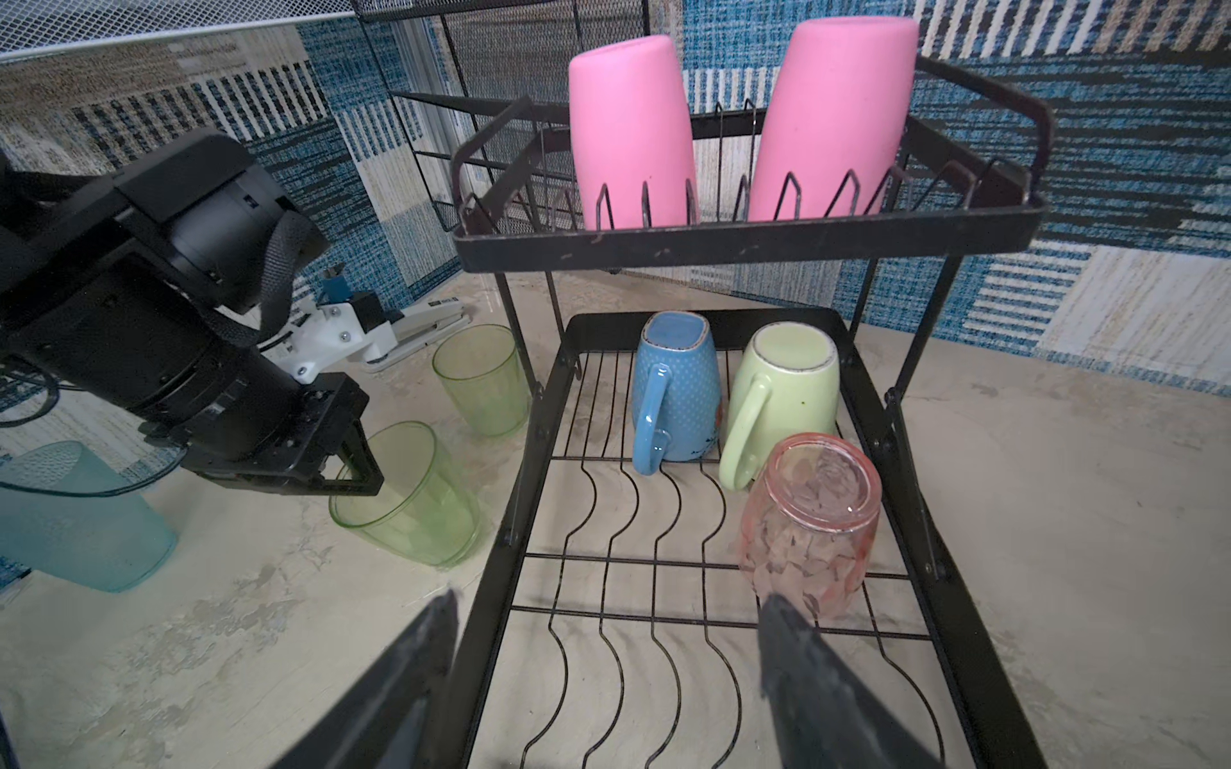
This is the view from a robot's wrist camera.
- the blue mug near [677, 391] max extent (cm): 12.4
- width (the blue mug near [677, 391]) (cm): 7.5
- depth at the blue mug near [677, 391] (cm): 35.1
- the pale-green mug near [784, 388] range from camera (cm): 30.6
